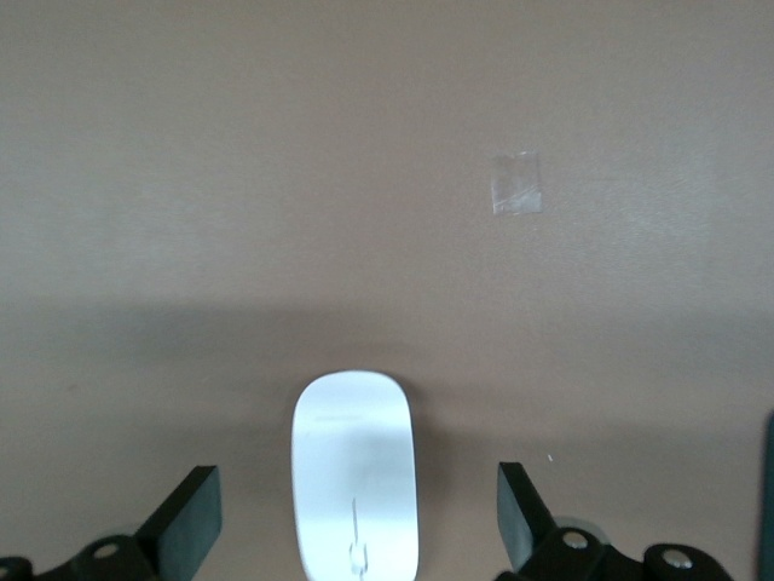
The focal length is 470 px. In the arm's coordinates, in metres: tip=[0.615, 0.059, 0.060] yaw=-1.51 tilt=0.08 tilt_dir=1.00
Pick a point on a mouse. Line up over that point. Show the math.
Mouse: pixel (356, 466)
Spot straight below the gripper: (376, 424)
Error right in the image ≈ -0.009 m
Error up in the image ≈ -0.020 m
Image right, in the arm's axes = (cos(yaw), sin(yaw)) = (cos(-1.51), sin(-1.51)) = (0.061, -0.998)
Image up, in the arm's axes = (-sin(yaw), cos(yaw)) = (0.998, 0.061)
Move = error right × image right + error up × image up = -0.009 × (0.061, -0.998) + (-0.020) × (0.998, 0.061) = (-0.021, 0.008) m
Goal = tip + move = (0.615, 0.059) + (-0.021, 0.008) = (0.594, 0.067) m
Distance to move = √((-0.021)² + 0.008²) = 0.022 m
Lined up before the move (within 0.02 m)? 0.022 ≥ 0.02, so no
